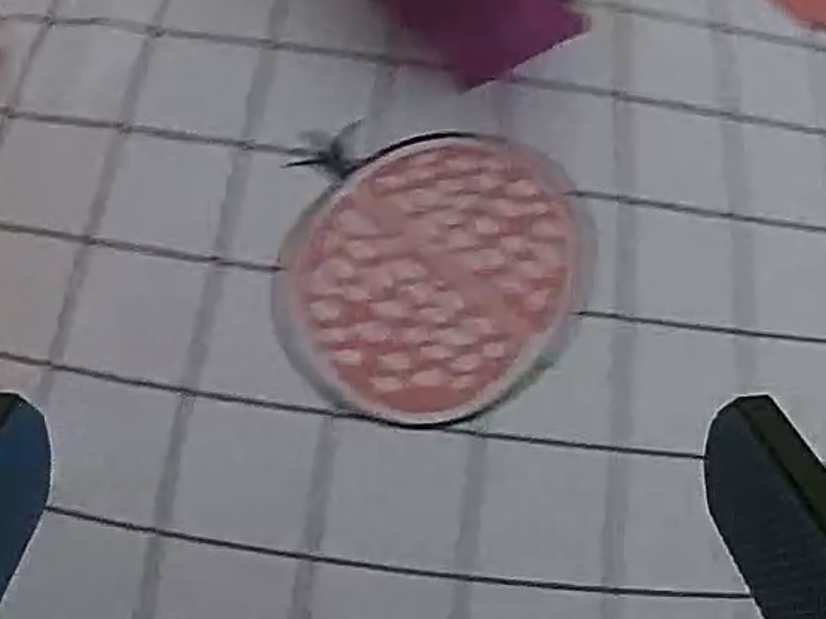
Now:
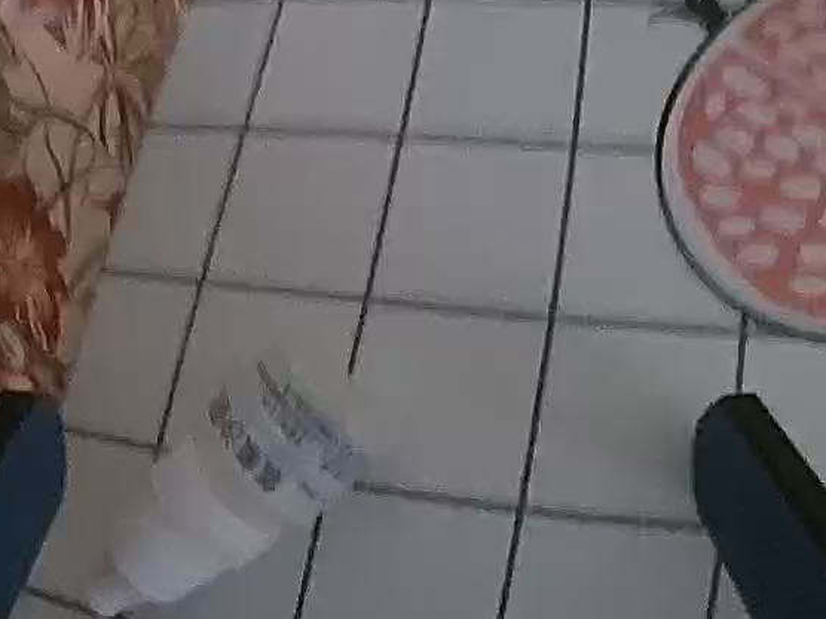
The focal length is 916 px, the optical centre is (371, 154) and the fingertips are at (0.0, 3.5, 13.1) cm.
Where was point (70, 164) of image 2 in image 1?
out of view
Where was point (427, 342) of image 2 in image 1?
[93, 401]
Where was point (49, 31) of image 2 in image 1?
out of view
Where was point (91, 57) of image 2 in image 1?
out of view
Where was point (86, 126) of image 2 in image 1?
out of view
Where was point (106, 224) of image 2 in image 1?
out of view
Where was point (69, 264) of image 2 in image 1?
out of view
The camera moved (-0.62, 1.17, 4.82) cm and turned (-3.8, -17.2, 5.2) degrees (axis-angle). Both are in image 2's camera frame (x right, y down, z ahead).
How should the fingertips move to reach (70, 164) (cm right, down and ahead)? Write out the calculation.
Same point in image 1: out of view, so can't triangulate
Estimated depth ≈ 15.2 cm
Right of the camera ≈ -5.2 cm
Down from the camera ≈ 0.2 cm
Offset = (right, down, depth) - fingertips = (-5.2, 0.2, 15.2) - (0.0, 3.5, 13.1) = (-5.2, -3.3, 2.1) cm
Between the fingers? no
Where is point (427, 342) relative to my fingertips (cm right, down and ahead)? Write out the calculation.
Same point in image 1: (93, 401)
Lens distortion: too large to triangulate
Estimated depth ≈ 14.3 cm
Right of the camera = (x - centre x) * depth / focal length = (427 - 371) * 14.3 / 916 = 0.9 cm
Down from the camera = (y - centre y) * depth / focal length = (342 - 154) * 14.3 / 916 = 2.9 cm
Offset = (right, down, depth) - fingertips = (0.9, 2.9, 14.3) - (0.0, 3.5, 13.1) = (0.9, -0.6, 1.2) cm
Between the fingers? maybe
